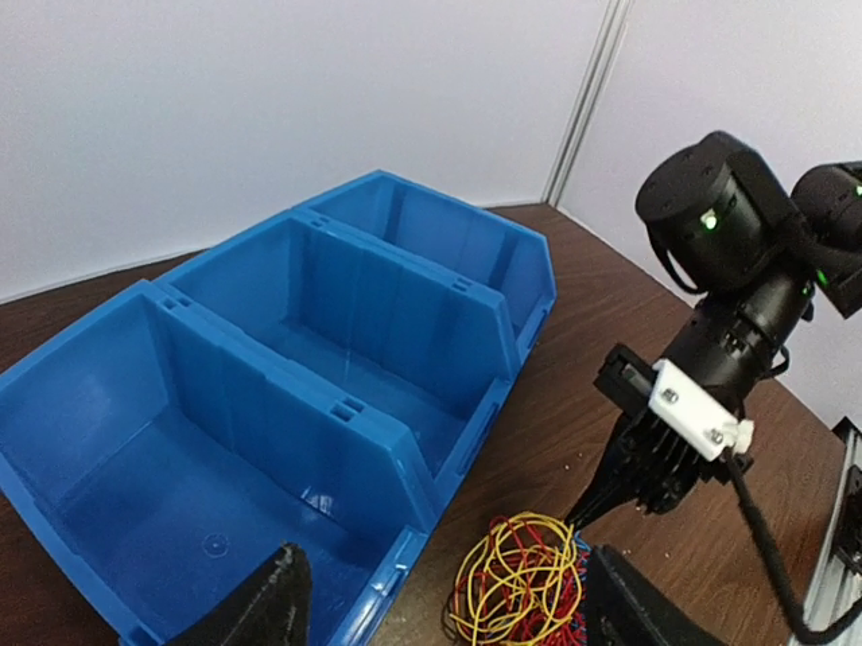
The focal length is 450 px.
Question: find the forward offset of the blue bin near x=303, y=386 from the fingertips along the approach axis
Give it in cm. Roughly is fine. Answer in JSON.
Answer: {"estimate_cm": 13}

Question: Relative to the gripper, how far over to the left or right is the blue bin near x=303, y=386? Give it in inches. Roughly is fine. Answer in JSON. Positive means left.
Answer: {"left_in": 3}

